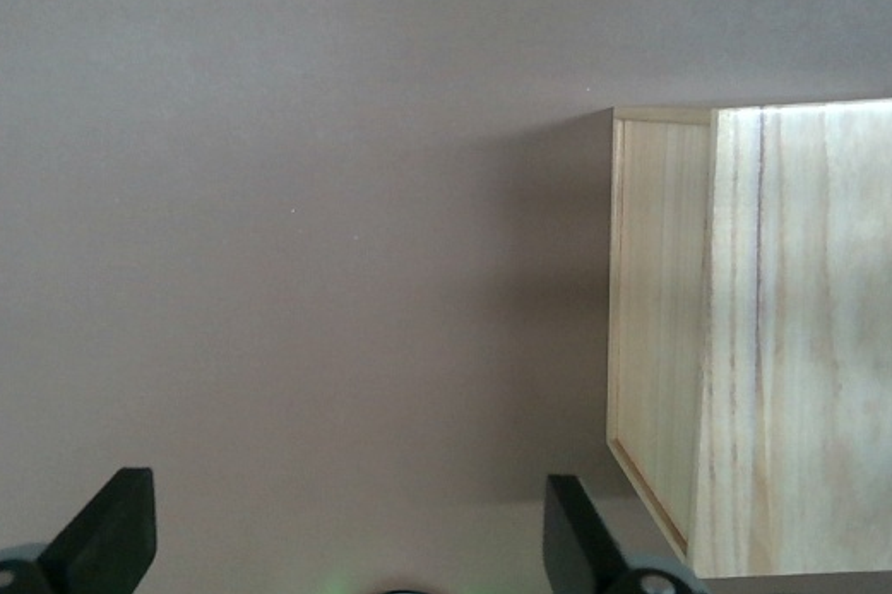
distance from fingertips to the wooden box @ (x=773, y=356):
39.2 centimetres
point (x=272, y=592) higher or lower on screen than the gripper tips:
lower
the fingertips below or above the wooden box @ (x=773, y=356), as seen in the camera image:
below
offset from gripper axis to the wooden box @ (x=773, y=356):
26.9 centimetres right and 2.7 centimetres down
